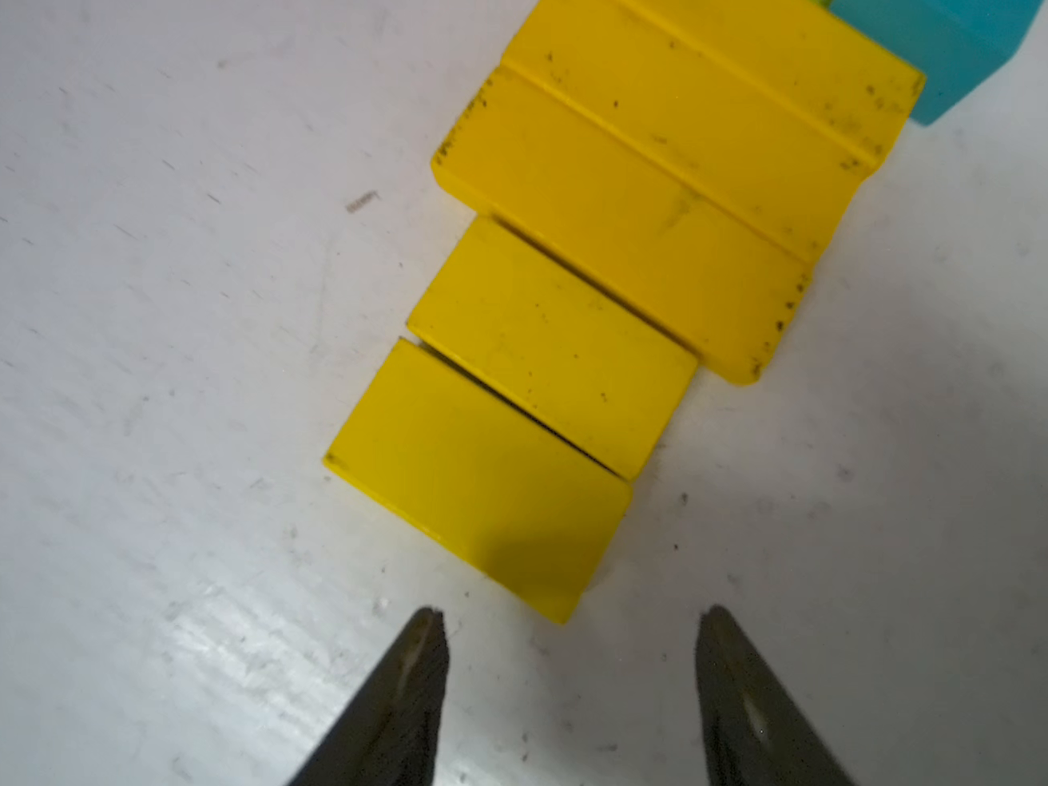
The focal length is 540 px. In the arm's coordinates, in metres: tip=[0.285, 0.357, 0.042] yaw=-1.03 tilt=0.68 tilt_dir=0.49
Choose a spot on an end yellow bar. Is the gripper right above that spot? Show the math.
End yellow bar: at (474, 487)
Where the gripper would land: (571, 611)
Error right in the image ≈ -0.021 m
Error up in the image ≈ 0.024 m
Image right, in the arm's axes = (cos(yaw), sin(yaw)) = (cos(-1.03), sin(-1.03)) = (0.515, -0.857)
Image up, in the arm's axes = (-sin(yaw), cos(yaw)) = (0.857, 0.515)
Move = error right × image right + error up × image up = -0.021 × (0.515, -0.857) + 0.024 × (0.857, 0.515) = (0.010, 0.030) m
New position = tip + move = (0.285, 0.357) + (0.010, 0.030) = (0.295, 0.387) m
Distance to move = √(0.010² + 0.030²) = 0.032 m
Lined up (within 0.02 m)? 0.032 ≥ 0.02, so no
